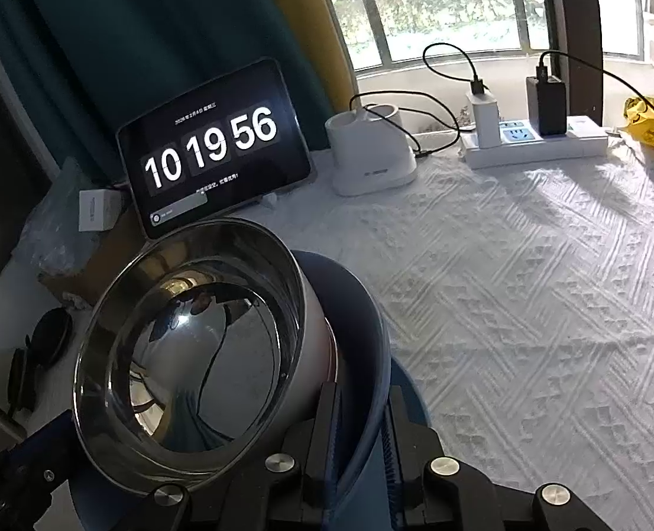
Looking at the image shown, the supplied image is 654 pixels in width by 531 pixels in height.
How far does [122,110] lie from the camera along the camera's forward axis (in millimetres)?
470

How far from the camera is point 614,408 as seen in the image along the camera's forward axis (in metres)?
0.157

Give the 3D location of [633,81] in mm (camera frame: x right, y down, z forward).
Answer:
(1513, -1007, 1184)

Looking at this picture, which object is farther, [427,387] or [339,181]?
[339,181]

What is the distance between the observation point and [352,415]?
0.394 ft

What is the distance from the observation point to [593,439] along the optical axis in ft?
0.496

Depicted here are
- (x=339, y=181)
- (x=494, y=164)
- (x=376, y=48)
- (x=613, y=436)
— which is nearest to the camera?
(x=613, y=436)

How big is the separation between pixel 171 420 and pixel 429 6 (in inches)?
78.28

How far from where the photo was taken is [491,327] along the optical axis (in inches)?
9.24

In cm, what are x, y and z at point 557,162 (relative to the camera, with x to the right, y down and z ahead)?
(26.0, -12.5, 34.6)

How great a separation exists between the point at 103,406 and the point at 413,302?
8.78 inches

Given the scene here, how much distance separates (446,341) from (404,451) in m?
0.171

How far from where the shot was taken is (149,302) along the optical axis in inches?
6.47

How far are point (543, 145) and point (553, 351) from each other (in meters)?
0.262

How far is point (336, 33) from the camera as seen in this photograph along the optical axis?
1.286 feet

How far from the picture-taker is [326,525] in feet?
0.204

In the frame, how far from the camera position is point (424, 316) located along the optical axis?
262 millimetres

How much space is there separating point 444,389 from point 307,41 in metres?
0.410

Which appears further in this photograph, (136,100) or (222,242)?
(136,100)

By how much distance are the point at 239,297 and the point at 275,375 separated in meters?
0.040

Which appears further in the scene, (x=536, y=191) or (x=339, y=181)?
(x=339, y=181)

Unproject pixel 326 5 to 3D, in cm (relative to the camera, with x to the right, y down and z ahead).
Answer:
(-0.8, -32.0, 36.3)

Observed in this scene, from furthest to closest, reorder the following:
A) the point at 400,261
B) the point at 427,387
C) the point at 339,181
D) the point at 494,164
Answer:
the point at 339,181
the point at 494,164
the point at 400,261
the point at 427,387
